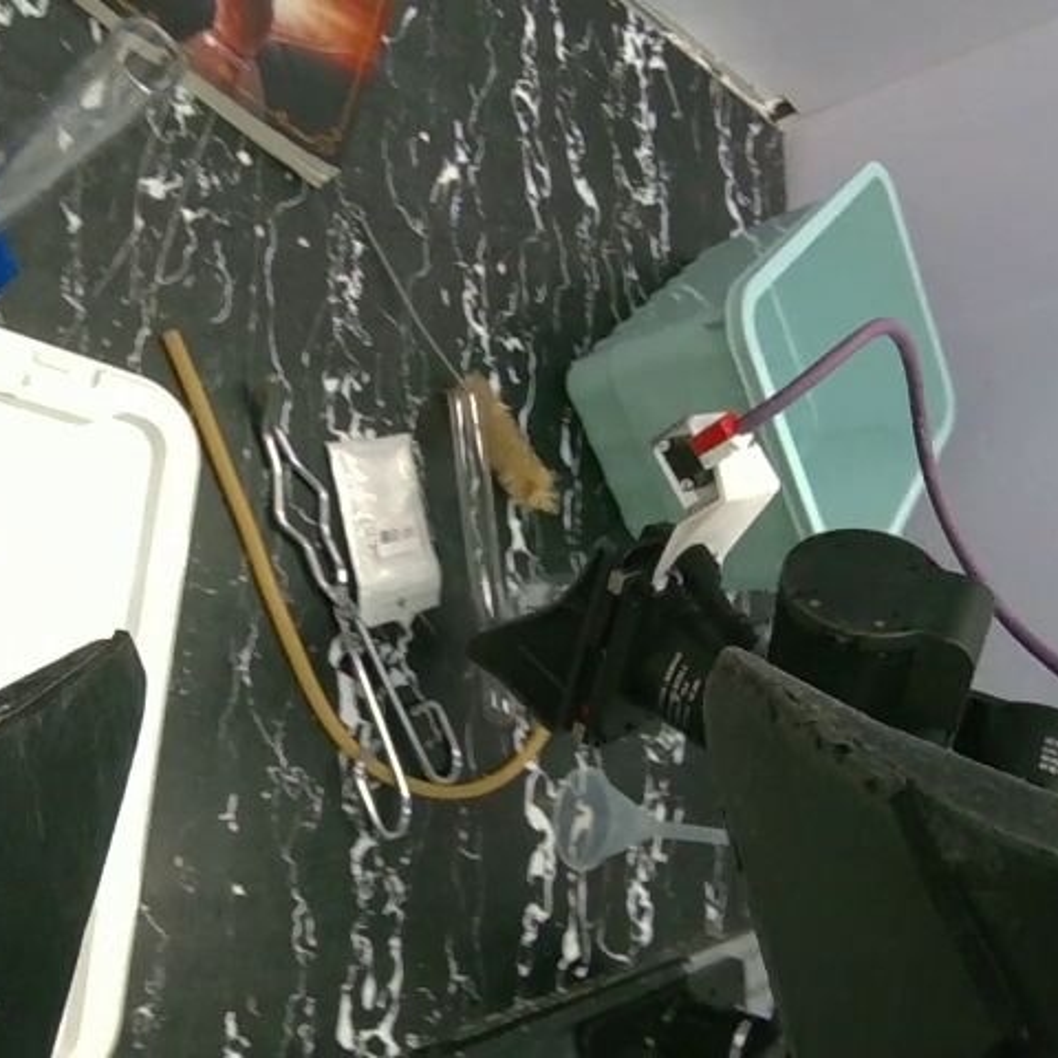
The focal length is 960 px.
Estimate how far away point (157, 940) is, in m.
0.40
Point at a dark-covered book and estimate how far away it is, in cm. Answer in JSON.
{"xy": [281, 54], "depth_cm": 47.2}
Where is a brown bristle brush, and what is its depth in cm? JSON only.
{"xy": [521, 472], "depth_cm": 56.1}
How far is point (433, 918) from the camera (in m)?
0.51
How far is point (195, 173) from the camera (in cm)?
44.6
